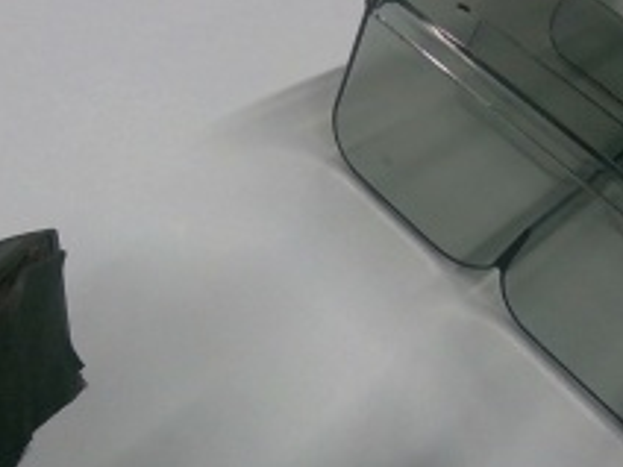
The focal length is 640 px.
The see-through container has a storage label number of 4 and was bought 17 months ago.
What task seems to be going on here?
Possibly moving something to or from a container

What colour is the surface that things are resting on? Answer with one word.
White

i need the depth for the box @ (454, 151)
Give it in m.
0.147 m

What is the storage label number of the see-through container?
Number 4

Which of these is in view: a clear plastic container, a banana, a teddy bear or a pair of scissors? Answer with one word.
Container

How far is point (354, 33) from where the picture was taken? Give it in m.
0.222 m

